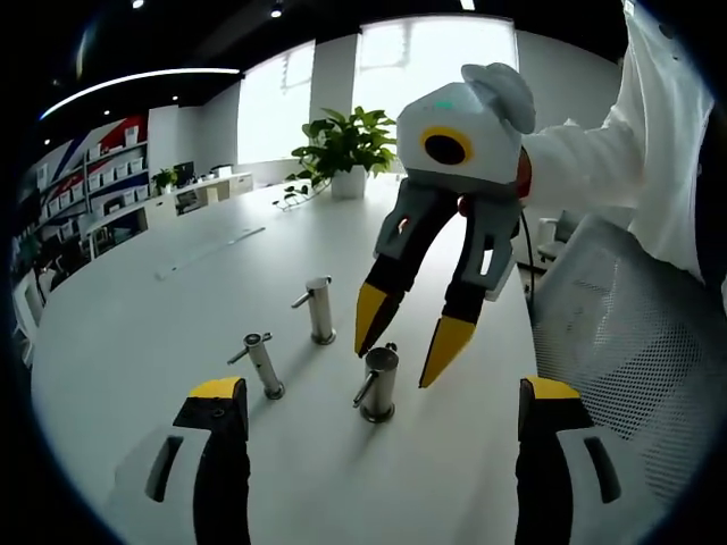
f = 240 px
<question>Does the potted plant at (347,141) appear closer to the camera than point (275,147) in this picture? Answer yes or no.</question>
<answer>Yes.</answer>
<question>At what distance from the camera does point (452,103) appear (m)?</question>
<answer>0.093 m or so.</answer>
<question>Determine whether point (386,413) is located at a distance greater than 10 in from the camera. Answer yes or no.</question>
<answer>No.</answer>
